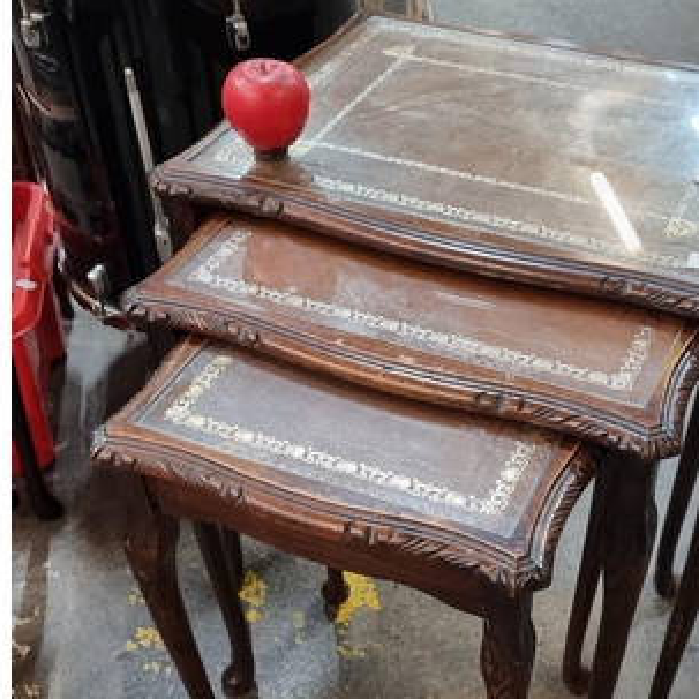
Query: How far apart are pixel x=393, y=148 and the cabriole table leg seen at x=174, y=624 in real space, point to point? Measure in meters. Just the number.
Result: 0.49
Query: How far is the cabriole table leg seen at x=174, y=624 from where the picture was taken? Measure in meters. Just the number.
Result: 1.44
Query: How far away from the viewer does the red apple sit? Measure in meters. Just the number.
Result: 1.39
Query: From the camera, how far is pixel x=393, y=148? Measure in meters. Just the number.
Result: 1.46
Query: Pixel x=236, y=414 — depth? Measure in meters. Just the number.
Result: 1.29
Query: If I'm looking through this camera, how far away is pixel x=287, y=589? Measure in meters. Just the number.
Result: 1.88
Query: Give an estimate of the distance between the red apple seen at x=266, y=104 and pixel x=287, y=589. Measure in meters. Just the number.
Result: 0.68
Query: What's the distance between pixel x=236, y=414 and pixel x=49, y=612? Measure in meters. Just the number.
Result: 0.66
